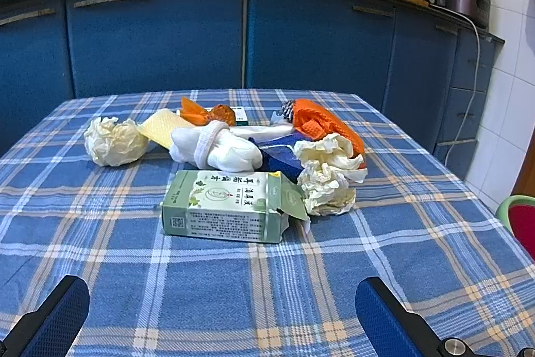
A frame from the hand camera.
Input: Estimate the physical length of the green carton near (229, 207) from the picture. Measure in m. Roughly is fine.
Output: 0.10
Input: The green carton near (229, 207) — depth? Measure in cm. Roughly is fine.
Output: 22
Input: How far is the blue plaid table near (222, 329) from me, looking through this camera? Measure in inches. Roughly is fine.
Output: 6
